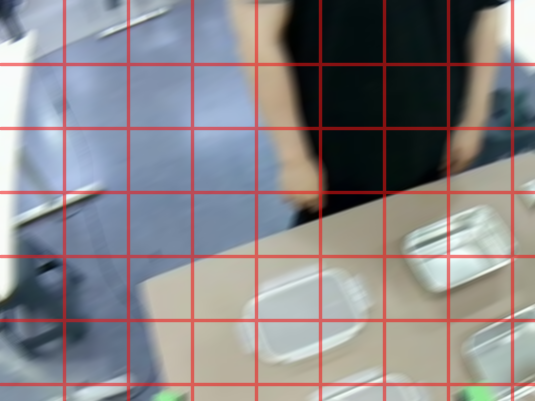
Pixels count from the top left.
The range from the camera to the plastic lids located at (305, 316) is 83.1 cm.
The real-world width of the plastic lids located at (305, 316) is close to 19.7 cm.
